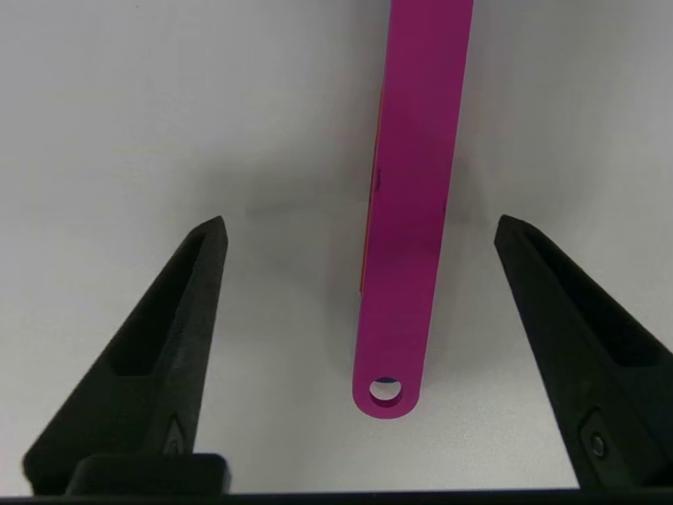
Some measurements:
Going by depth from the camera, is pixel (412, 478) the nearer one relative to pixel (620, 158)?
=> No.
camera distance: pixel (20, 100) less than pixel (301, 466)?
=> Yes.
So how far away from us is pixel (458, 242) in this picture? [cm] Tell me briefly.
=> Approximately 13.7 cm.
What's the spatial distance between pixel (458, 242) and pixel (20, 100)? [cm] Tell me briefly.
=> Somewhere around 13.8 cm.
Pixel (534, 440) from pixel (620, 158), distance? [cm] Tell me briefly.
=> roughly 9.2 cm
